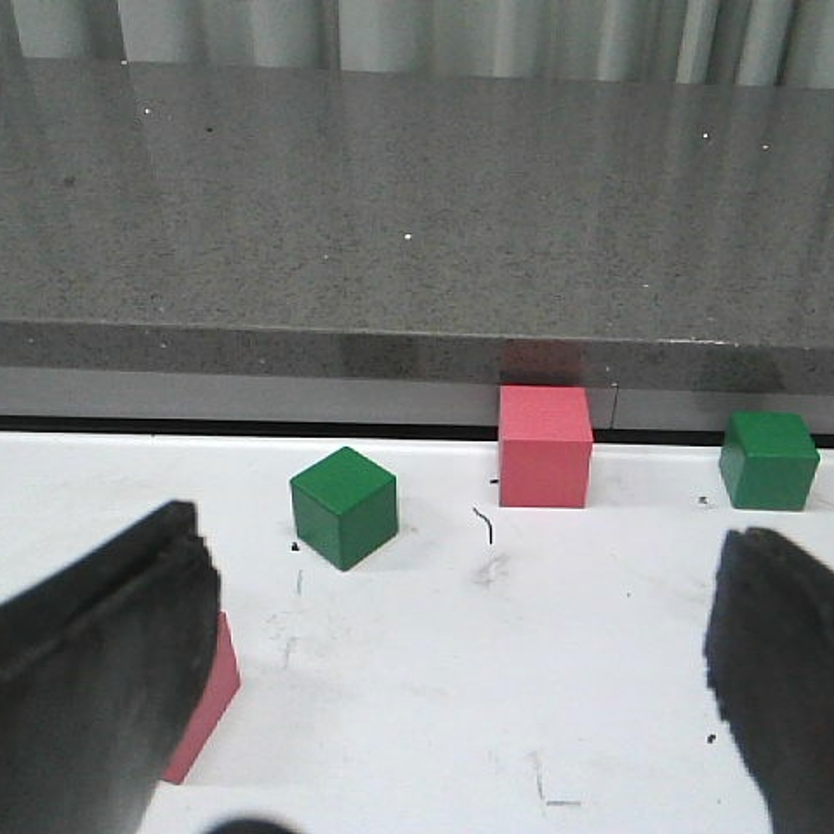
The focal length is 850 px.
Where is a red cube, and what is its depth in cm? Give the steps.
Location: (544, 421)
Endpoints: (545, 386), (545, 506)
Apparent size = 506 - 386 = 120 px
True size ~ 8.2 cm
Depth = focal length * true size / apparent size = 850 * 8.2 / 120 = 58.1 cm
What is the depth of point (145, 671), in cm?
9.2
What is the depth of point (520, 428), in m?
0.55
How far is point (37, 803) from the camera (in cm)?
7.5
